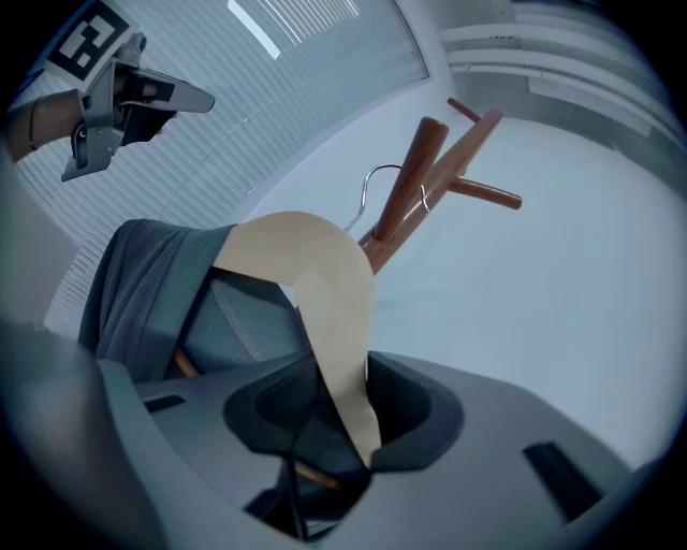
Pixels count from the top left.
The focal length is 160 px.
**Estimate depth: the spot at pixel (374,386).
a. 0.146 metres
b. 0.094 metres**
b.

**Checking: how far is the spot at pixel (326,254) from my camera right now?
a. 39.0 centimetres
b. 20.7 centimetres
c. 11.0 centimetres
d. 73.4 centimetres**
c.

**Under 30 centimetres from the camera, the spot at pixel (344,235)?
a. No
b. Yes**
b.

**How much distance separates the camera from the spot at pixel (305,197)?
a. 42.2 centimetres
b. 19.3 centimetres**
a.

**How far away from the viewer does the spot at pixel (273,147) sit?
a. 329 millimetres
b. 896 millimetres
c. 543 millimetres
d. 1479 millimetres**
a.

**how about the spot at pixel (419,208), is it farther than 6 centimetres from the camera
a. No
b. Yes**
b.

